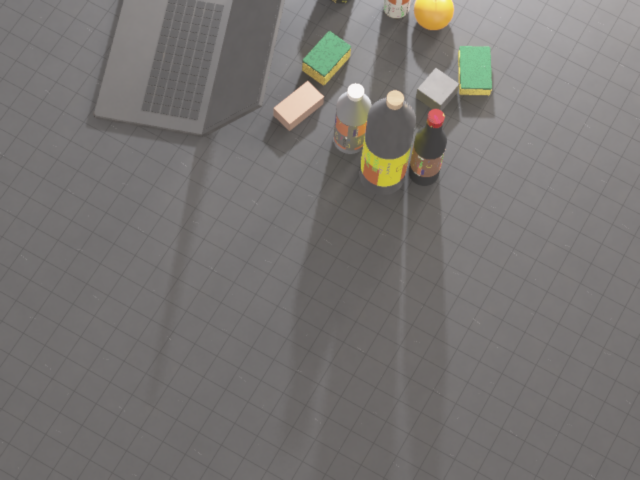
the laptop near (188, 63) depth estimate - 3.25 m.
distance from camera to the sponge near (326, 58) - 3.24 m.
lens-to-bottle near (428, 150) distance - 3.05 m.
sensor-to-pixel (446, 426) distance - 2.99 m.
